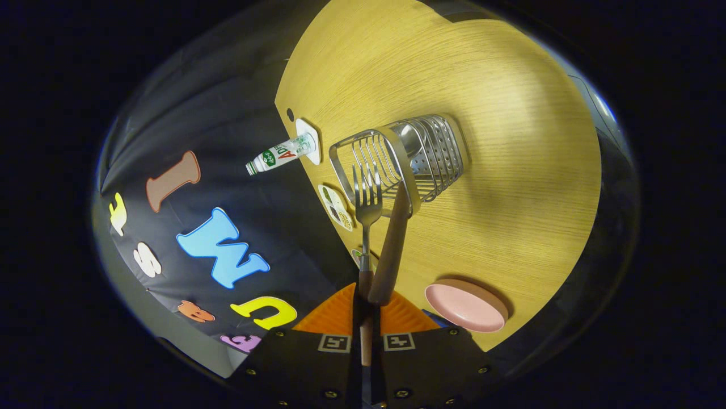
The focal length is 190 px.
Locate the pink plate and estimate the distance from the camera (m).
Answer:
(466, 305), 0.281 m

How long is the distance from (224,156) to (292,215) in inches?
17.91

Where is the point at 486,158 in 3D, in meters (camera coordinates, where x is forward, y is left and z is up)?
(0.152, -0.118, 0.062)

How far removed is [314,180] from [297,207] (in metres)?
0.151

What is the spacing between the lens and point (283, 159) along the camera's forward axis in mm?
449

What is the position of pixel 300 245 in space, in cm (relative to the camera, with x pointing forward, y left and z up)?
(75.7, 29.6, -16.5)

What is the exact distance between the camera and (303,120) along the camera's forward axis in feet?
1.569

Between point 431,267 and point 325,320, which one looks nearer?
point 325,320

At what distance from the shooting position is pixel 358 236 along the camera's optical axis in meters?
0.606

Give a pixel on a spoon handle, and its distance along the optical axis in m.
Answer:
(392, 250), 0.109 m

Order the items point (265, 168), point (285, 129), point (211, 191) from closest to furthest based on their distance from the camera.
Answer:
1. point (265, 168)
2. point (211, 191)
3. point (285, 129)

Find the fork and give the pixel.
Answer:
(368, 200)

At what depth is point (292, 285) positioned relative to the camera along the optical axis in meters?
0.749

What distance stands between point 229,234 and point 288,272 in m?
0.324

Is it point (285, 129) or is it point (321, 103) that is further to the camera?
point (285, 129)

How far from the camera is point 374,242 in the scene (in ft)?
1.705

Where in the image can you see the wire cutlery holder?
(404, 160)

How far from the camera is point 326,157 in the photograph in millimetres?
476

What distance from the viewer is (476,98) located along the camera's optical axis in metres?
0.121

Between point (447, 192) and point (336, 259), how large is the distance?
71.9 cm

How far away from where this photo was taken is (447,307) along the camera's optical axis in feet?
1.070
